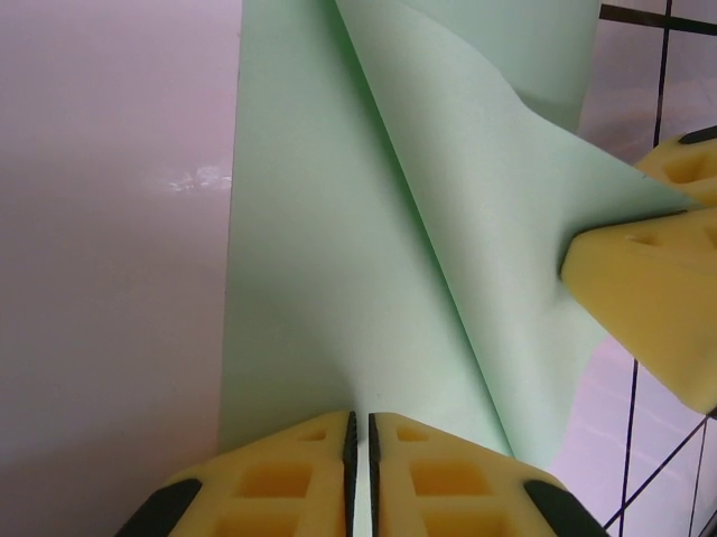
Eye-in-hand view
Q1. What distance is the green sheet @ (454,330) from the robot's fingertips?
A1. 3.4 centimeters

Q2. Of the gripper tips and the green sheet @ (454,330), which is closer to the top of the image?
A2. the green sheet @ (454,330)

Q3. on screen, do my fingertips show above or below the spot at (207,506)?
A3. above

